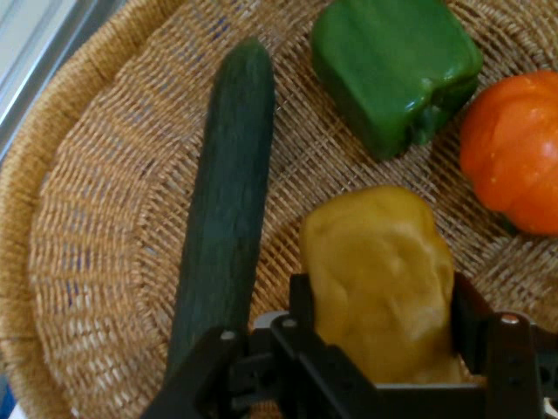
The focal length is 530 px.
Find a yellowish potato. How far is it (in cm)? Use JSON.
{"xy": [379, 279], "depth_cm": 16.4}
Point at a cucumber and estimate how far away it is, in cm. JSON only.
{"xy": [228, 210], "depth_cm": 28.3}
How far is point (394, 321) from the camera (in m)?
0.159
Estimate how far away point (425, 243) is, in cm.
16.7
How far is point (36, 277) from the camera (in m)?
0.292
